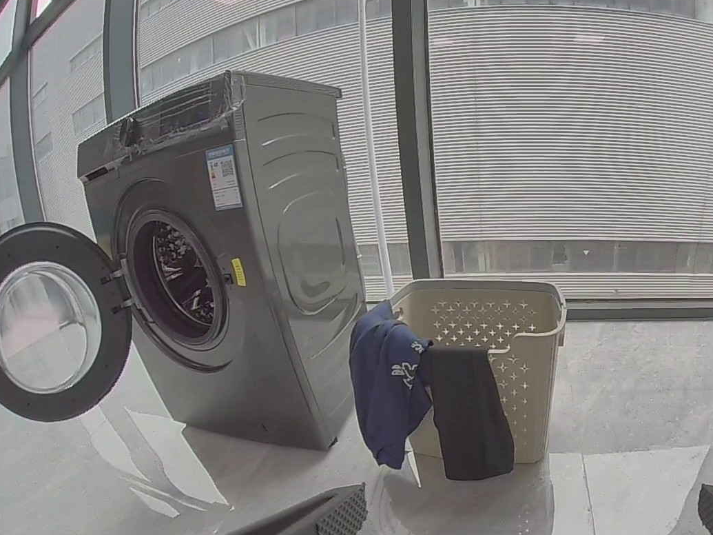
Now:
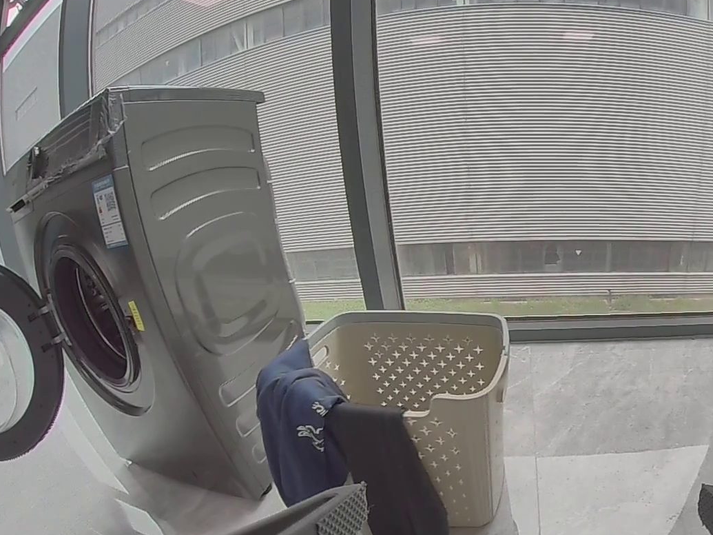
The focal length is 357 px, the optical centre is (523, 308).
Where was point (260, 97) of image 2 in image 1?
[338, 92]
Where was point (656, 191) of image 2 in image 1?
[672, 187]
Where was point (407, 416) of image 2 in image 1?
[490, 352]
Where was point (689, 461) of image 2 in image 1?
[706, 415]
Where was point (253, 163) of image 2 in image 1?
[333, 149]
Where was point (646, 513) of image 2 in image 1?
[672, 453]
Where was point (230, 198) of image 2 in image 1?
[316, 179]
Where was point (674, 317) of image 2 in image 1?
[687, 301]
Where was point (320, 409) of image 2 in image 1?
[418, 348]
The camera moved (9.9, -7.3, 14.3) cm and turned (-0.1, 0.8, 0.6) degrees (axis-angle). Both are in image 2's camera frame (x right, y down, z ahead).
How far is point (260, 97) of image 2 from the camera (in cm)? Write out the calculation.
Match in image 1: (338, 92)
Lens distortion: too large to triangulate
Depth by eye ≈ 61.5 cm
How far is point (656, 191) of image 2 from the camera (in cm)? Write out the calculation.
Match in image 1: (672, 187)
Lens distortion: too large to triangulate
Depth by eye ≈ 113.3 cm
